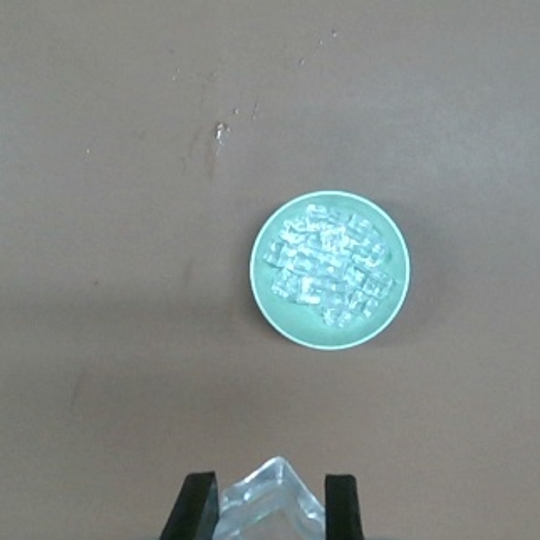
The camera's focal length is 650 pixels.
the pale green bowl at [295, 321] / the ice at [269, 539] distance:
40.9 centimetres.
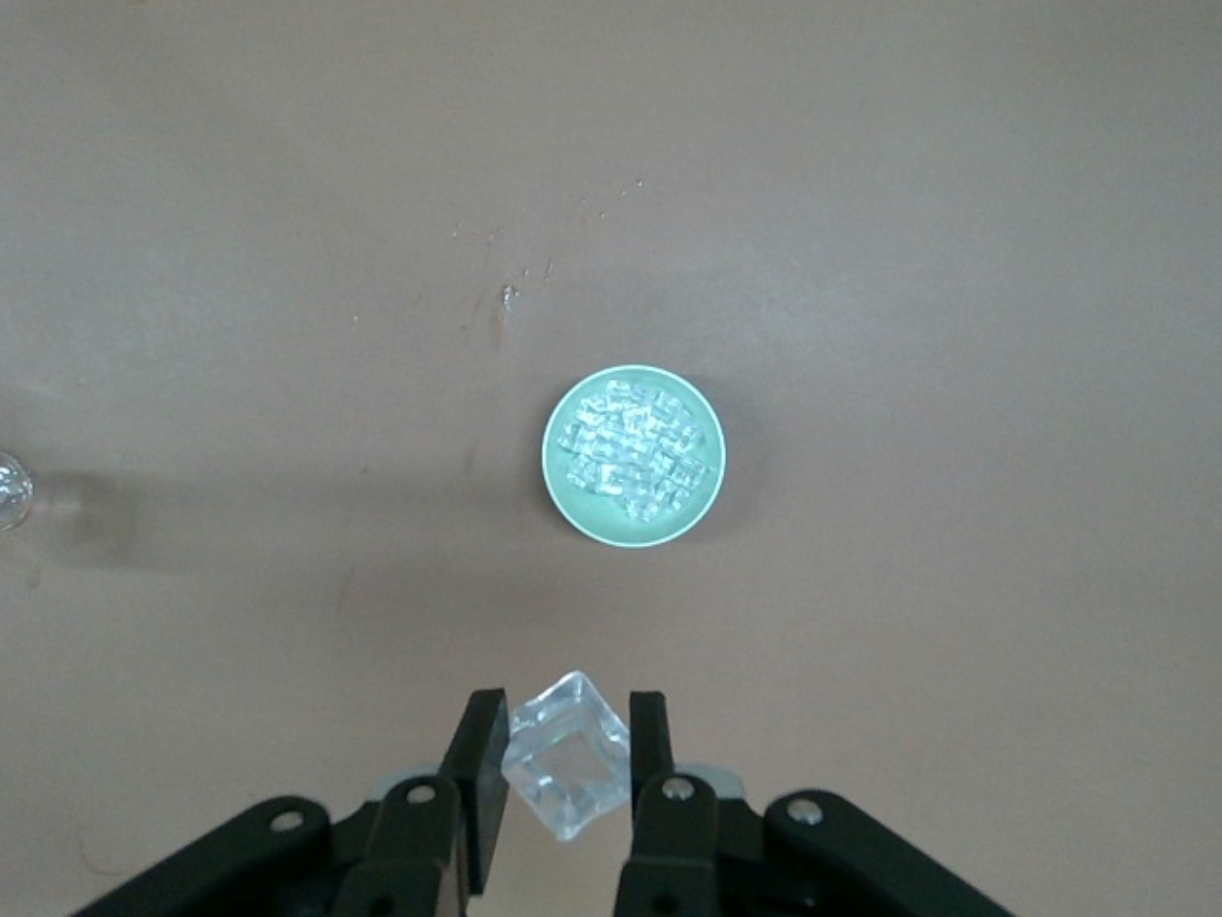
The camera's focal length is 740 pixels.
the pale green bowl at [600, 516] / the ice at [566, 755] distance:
40.3 centimetres.
